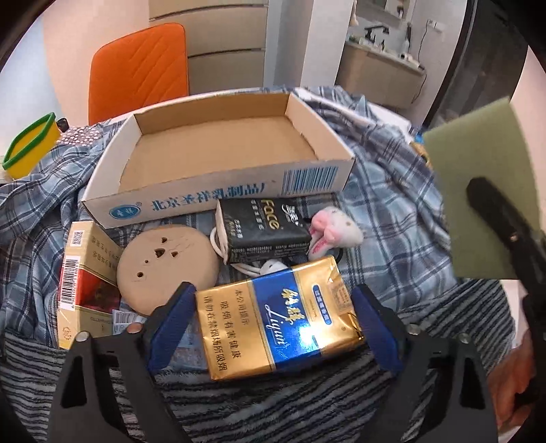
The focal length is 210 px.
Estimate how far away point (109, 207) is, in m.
0.13
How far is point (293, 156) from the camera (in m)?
0.23
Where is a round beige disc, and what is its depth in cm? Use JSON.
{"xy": [162, 257], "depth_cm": 13.7}
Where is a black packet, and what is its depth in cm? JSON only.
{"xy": [255, 229], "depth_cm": 14.1}
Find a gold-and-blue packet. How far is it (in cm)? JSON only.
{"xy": [285, 320], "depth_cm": 10.4}
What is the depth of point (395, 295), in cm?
14.6
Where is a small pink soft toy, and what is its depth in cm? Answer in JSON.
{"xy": [332, 228], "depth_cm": 15.6}
